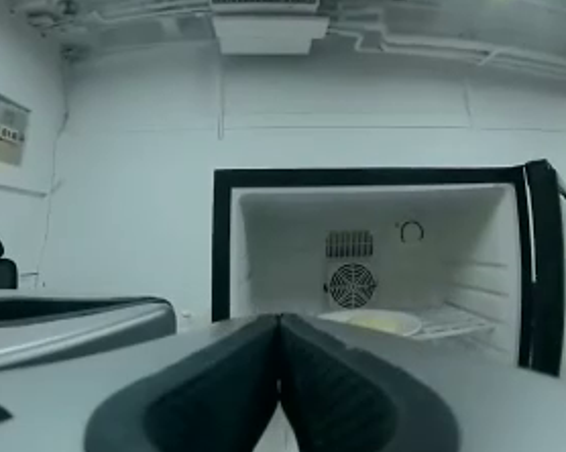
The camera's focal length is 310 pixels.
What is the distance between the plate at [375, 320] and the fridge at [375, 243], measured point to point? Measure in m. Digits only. 0.150
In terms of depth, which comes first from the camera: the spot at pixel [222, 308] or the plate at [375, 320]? spot at pixel [222, 308]
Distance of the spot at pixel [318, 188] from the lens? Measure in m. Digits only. 0.346
